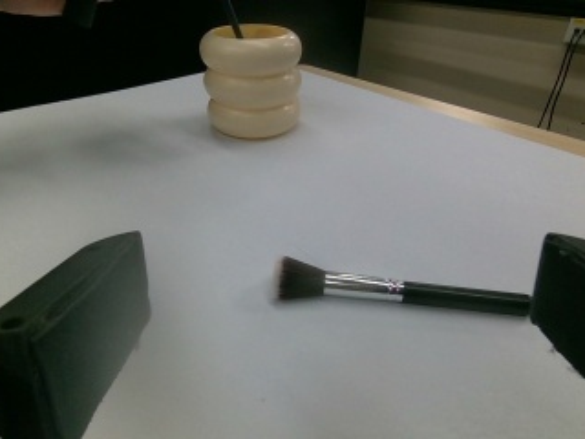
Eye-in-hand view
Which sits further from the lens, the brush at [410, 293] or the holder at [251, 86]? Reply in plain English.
Comparing the brush at [410, 293] and the holder at [251, 86], the more distant object is the holder.

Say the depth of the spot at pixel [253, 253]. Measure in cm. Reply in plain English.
In camera coordinates, the spot at pixel [253, 253] has a depth of 27.1 cm.

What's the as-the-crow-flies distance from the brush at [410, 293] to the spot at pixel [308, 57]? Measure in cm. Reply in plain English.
The segment joining the brush at [410, 293] and the spot at pixel [308, 57] has a length of 122.3 cm.

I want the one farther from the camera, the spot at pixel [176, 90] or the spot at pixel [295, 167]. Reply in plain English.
Looking at the spot at pixel [176, 90] and the spot at pixel [295, 167], the one further back is the spot at pixel [176, 90].

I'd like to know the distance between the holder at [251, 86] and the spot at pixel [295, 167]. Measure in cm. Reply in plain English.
From the holder at [251, 86] to the spot at pixel [295, 167] it is 9.2 cm.

